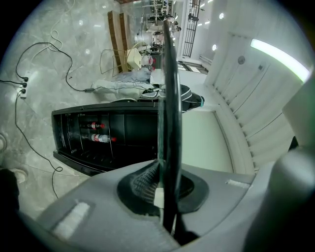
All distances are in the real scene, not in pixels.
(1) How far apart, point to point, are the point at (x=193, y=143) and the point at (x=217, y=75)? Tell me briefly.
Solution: Just about 2.46 meters.
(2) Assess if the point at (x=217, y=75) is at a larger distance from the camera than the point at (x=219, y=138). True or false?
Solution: true
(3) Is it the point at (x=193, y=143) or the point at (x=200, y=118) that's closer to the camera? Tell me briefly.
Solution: Looks like the point at (x=193, y=143).
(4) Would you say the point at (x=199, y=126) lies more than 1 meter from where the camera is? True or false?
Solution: true
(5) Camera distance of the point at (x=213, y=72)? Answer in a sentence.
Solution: The point at (x=213, y=72) sits about 1.87 meters away.
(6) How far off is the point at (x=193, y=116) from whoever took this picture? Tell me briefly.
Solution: Maybe 1.74 meters.
